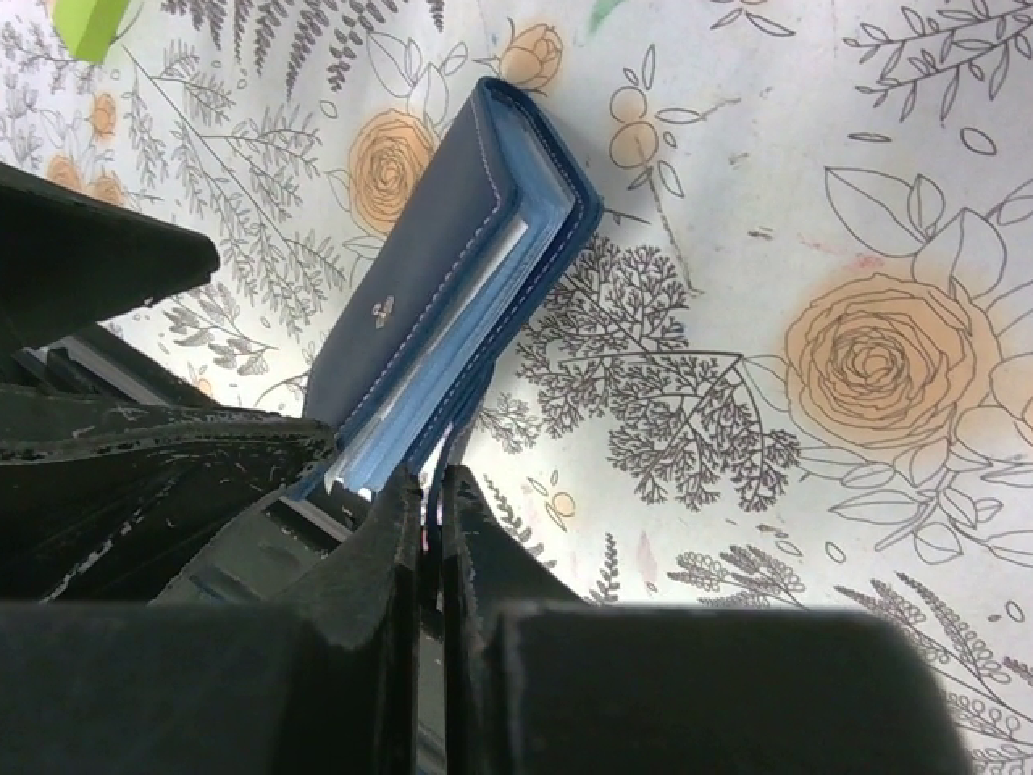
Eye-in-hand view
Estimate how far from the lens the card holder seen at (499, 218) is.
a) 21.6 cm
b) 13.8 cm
b) 13.8 cm
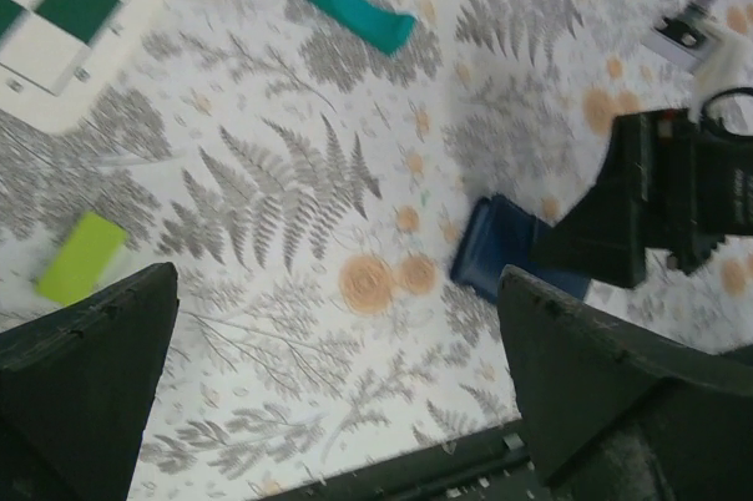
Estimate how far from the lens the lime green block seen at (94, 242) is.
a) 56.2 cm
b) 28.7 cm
b) 28.7 cm
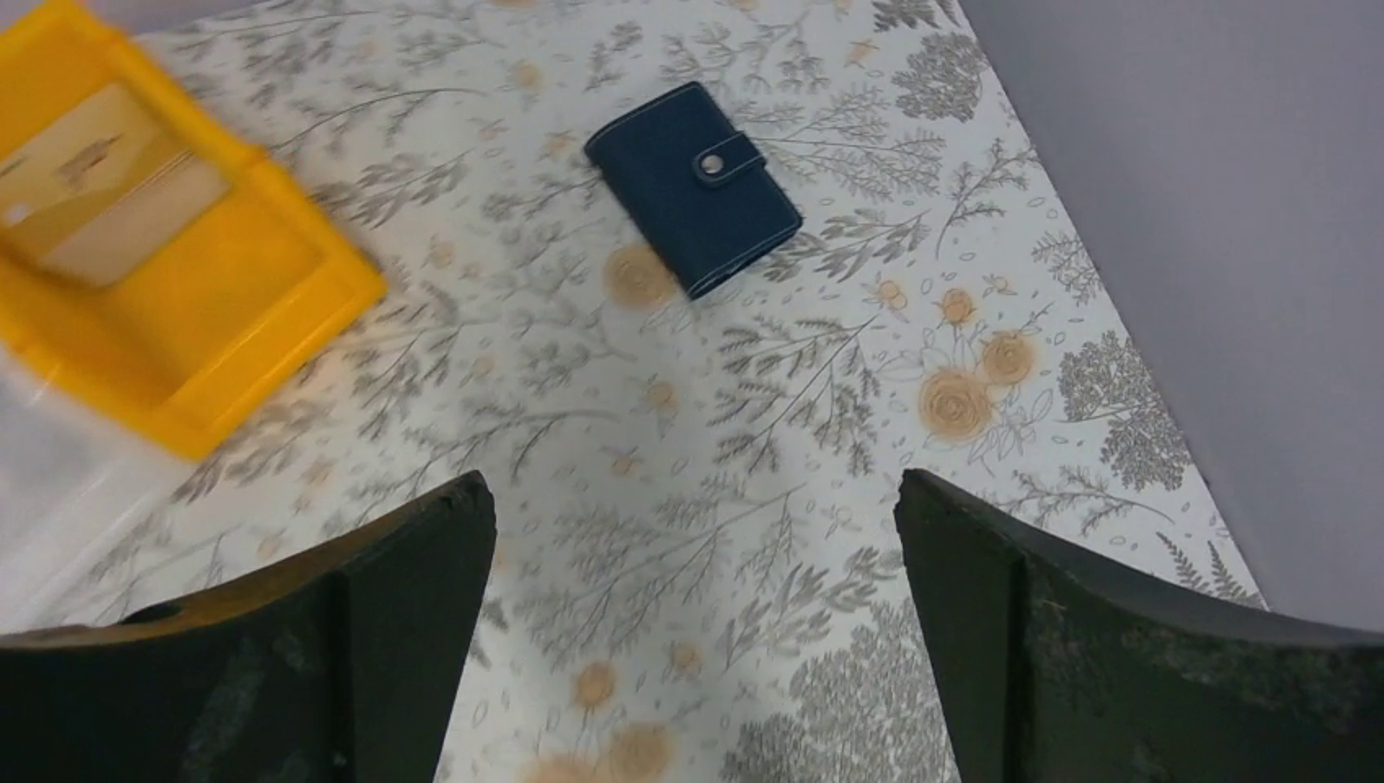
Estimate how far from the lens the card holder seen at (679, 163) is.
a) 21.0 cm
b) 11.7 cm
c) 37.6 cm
c) 37.6 cm
